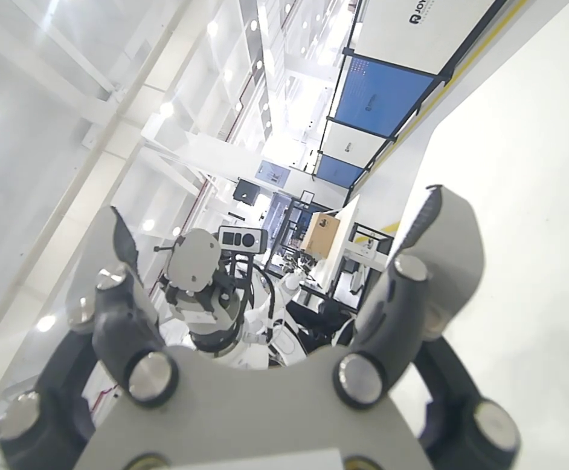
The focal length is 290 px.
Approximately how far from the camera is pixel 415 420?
37.5cm

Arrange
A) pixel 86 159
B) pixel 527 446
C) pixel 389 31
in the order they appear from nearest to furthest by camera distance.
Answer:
1. pixel 527 446
2. pixel 389 31
3. pixel 86 159

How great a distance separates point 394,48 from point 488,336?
10.162ft

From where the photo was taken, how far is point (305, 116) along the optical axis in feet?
19.350

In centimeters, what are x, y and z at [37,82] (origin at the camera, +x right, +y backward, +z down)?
(-270.7, -251.7, -166.8)

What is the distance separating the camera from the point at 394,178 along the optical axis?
326.7 centimetres

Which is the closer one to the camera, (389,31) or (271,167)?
(389,31)

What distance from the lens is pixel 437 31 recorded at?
2237mm

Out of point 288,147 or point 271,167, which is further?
point 288,147

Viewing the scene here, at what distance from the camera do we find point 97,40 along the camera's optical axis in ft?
9.244

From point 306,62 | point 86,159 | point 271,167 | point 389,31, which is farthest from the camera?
point 306,62

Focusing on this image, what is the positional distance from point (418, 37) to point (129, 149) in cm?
358.0

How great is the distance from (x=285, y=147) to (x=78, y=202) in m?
4.126

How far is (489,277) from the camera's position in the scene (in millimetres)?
327

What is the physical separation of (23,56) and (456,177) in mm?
3884

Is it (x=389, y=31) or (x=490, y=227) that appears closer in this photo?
(x=490, y=227)

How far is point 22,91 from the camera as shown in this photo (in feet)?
8.055

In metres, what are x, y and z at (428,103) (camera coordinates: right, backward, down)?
(1.623, -2.973, -1.506)

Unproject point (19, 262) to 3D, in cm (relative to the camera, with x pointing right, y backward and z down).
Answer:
(-343.1, -332.4, 33.8)

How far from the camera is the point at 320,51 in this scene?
18.017 feet

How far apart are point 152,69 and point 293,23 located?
3686 mm

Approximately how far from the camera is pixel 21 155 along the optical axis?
275.5cm

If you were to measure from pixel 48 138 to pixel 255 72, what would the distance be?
14.947 feet
